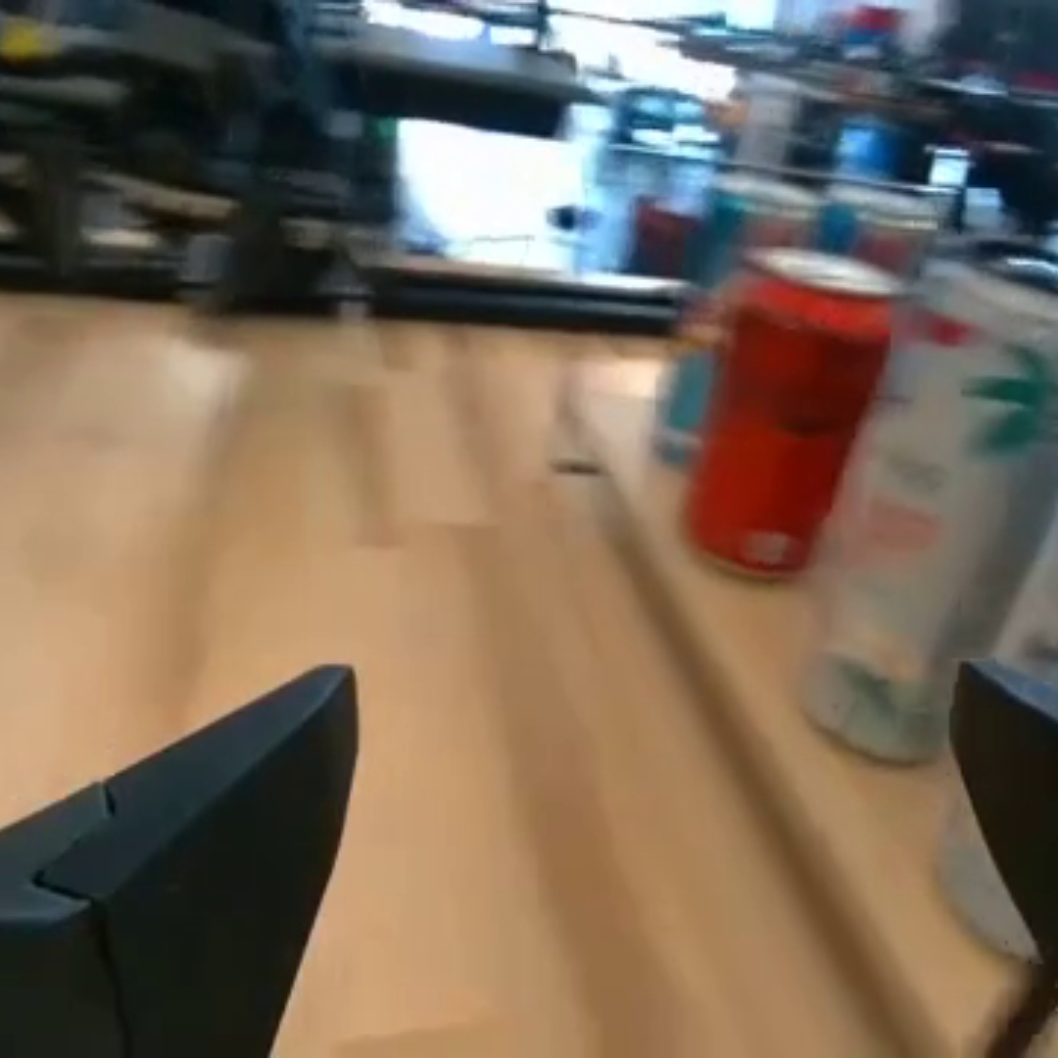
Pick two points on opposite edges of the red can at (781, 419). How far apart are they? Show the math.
Real size ≈ 12.7 cm
Endpoints: (733, 568), (835, 255)
Apparent size = √((835 - 733)² + (568 - 255)²) = 329 px
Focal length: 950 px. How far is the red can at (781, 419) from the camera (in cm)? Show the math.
Depth = focal length × real size / apparent size = 950 × 12.7 / 329 = 36.7 cm
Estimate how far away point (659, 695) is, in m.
0.39
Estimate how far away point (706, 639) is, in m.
0.36
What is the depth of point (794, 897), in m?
0.31
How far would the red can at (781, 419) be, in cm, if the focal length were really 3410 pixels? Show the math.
Depth = focal length × real size / apparent size = 3410 × 12.7 / 329 = 131.6 cm
